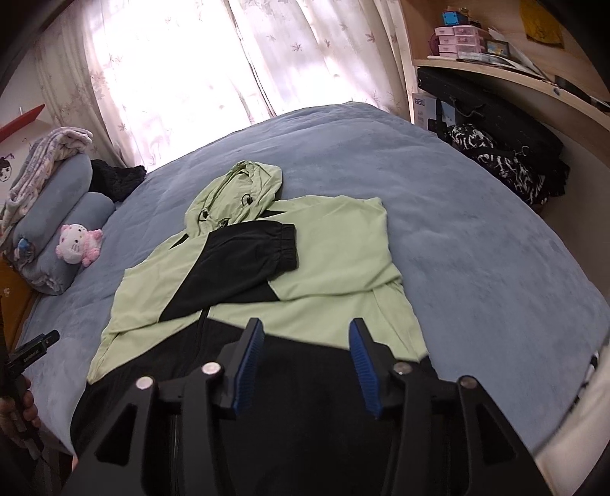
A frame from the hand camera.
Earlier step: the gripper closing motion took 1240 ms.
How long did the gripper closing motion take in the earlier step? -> The gripper closing motion took 1240 ms.
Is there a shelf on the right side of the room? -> Yes, there is.
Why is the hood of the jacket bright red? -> It isn't red; it's light green.
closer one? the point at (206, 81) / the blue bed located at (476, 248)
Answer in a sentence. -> The blue bed located at (476, 248) sits closer.
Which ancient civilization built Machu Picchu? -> The Inca
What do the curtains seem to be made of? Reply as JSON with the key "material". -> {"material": "fabric"}
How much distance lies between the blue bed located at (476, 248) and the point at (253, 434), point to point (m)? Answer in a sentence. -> I get 0.370 m.
